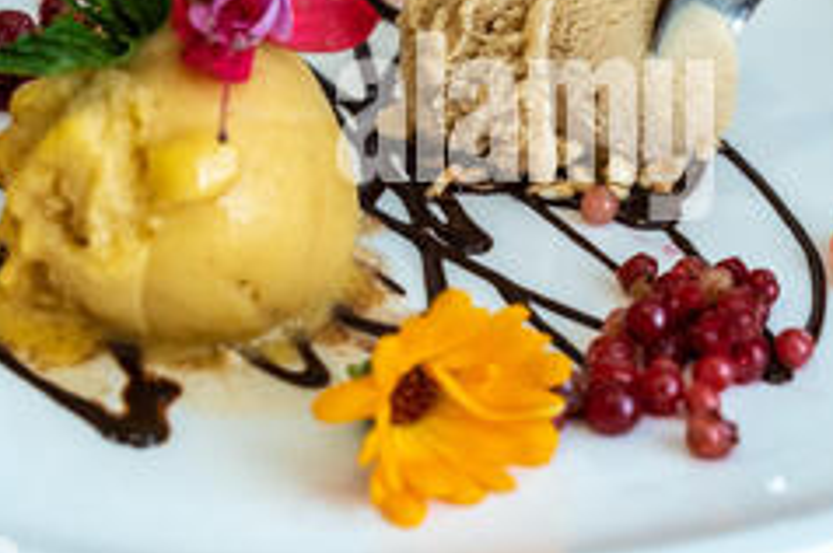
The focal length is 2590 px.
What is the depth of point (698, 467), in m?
0.384
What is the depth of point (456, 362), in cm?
39.2
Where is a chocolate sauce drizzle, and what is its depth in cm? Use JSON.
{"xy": [379, 201], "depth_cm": 44.3}
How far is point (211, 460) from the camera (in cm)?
38.3
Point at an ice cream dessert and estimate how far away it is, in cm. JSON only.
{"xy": [159, 141], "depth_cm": 40.0}
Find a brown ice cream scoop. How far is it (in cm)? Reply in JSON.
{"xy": [554, 47], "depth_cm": 44.9}
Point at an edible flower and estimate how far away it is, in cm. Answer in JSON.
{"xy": [453, 407], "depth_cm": 38.7}
